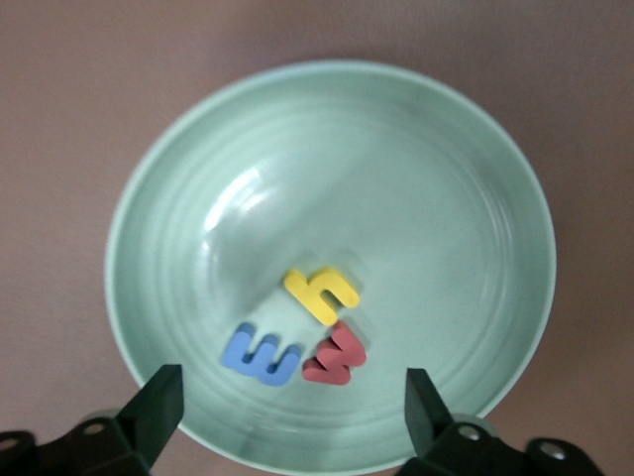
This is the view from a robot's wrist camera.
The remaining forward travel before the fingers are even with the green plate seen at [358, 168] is 20 millimeters.
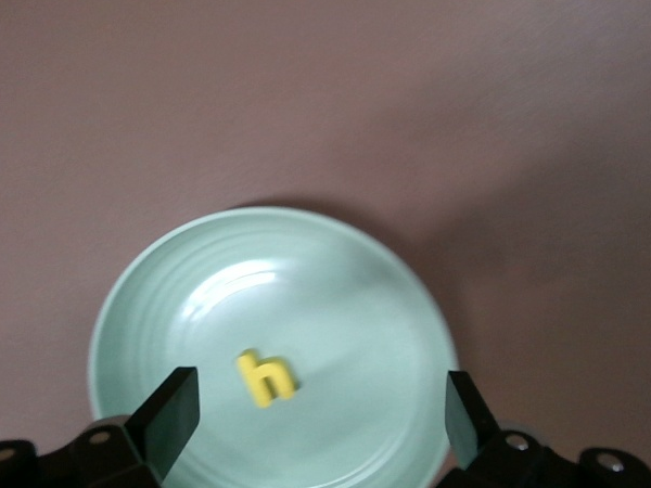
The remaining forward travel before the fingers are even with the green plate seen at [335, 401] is 78 millimeters.
